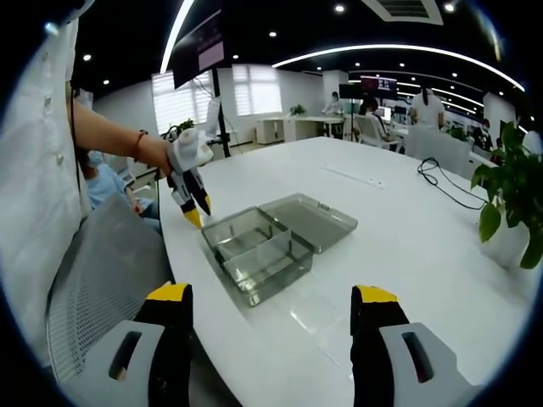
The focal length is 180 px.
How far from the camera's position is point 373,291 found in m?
0.123

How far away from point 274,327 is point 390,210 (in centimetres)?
36.7

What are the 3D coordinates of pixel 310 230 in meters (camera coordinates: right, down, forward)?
(0.065, 0.039, 0.303)

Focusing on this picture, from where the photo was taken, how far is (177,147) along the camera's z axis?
28.0 centimetres

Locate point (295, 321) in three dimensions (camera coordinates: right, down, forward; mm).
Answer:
(29, 140, 187)

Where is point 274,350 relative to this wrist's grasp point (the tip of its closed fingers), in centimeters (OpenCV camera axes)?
(-0.1, 9.9, 3.0)

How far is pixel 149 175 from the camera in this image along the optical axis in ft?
12.268

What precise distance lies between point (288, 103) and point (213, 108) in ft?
18.099

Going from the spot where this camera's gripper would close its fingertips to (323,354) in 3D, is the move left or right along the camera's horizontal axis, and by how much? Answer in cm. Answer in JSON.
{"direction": "right", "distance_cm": 5.3}

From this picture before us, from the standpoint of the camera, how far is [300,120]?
3603 millimetres

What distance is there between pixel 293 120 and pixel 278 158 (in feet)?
11.146

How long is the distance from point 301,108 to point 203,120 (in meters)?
2.732

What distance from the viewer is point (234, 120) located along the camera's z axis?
4.798 m

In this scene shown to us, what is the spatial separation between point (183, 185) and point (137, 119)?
16.996 ft

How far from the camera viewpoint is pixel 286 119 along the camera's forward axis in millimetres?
3855

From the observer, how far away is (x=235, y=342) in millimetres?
164

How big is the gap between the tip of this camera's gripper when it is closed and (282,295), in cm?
11.4

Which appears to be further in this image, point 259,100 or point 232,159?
point 259,100

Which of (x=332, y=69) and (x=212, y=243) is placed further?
(x=332, y=69)

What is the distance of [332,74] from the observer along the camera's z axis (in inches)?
174.20

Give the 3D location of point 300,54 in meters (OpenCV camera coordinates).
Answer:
(0.832, -4.436, 3.745)

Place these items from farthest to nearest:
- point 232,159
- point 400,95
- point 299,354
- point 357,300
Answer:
1. point 400,95
2. point 232,159
3. point 299,354
4. point 357,300

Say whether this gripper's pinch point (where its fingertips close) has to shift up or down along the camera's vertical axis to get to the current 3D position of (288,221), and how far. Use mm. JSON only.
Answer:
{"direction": "up", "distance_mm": 36}

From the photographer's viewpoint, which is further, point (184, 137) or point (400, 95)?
point (400, 95)

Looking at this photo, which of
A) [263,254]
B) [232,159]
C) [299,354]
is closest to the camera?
[299,354]

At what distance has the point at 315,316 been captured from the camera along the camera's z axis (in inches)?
7.48

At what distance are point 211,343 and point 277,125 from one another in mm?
5212
